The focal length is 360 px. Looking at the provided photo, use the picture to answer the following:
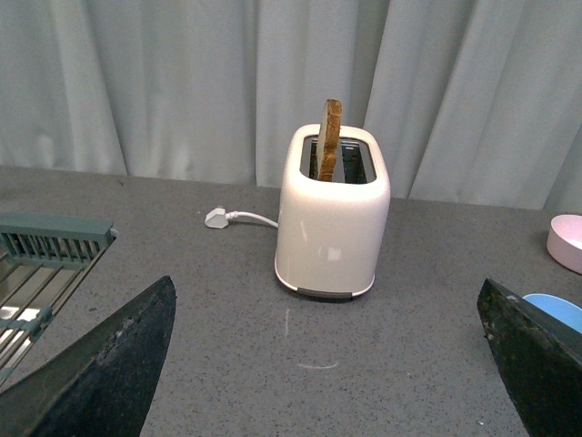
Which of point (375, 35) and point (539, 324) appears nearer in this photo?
point (539, 324)

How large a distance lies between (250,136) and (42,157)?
0.447 m

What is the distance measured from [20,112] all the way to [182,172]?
324mm

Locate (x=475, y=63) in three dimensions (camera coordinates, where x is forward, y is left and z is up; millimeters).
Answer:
(560, -287, 250)

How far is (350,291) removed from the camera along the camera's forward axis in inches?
18.28

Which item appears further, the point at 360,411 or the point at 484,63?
the point at 484,63

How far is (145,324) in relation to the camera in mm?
81

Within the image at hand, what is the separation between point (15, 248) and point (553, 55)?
3.040ft

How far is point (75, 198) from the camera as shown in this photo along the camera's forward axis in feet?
2.187

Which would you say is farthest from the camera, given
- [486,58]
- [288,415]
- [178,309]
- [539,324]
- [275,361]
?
[486,58]

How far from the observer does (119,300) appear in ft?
1.520

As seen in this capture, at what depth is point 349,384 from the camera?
15.11 inches

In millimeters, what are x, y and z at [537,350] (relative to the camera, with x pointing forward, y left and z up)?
(77, -53, -27)

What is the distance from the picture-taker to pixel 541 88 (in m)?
0.586

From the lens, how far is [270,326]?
0.440 metres

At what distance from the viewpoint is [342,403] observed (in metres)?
0.365

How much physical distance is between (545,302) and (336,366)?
238mm

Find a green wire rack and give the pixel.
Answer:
(45, 263)
